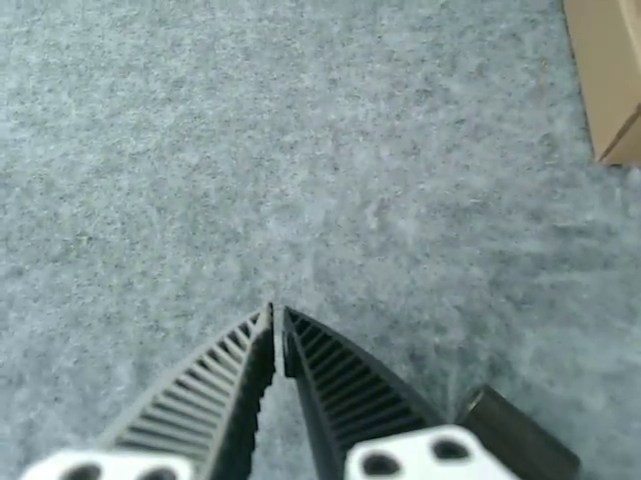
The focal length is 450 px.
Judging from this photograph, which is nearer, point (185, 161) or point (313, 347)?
point (313, 347)

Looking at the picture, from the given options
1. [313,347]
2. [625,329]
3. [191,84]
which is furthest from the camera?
[191,84]

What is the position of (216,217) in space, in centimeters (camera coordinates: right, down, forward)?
(-4.4, -1.1, 19.0)

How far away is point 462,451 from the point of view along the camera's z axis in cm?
7.7

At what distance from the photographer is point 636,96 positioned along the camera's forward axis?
0.525ft

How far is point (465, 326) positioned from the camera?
6.56 inches

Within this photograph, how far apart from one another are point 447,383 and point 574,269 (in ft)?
0.213

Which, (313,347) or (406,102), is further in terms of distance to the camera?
(406,102)

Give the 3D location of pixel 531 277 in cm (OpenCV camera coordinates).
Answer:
(8.0, 1.3, 17.0)

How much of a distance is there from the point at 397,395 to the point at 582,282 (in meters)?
0.109

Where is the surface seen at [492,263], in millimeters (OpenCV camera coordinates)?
(66, 8, 174)

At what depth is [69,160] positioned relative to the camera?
0.684ft

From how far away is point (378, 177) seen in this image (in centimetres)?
19.1

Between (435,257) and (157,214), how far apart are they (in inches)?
4.61

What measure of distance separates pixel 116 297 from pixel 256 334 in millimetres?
88

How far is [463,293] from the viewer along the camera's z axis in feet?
0.561

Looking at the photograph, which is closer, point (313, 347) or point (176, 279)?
point (313, 347)

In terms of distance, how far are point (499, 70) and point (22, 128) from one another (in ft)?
0.742

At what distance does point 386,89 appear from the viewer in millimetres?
208

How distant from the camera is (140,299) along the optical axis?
181 millimetres

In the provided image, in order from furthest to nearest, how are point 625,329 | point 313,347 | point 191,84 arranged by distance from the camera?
point 191,84
point 625,329
point 313,347

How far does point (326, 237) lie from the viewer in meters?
0.183

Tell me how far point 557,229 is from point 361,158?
0.083 meters
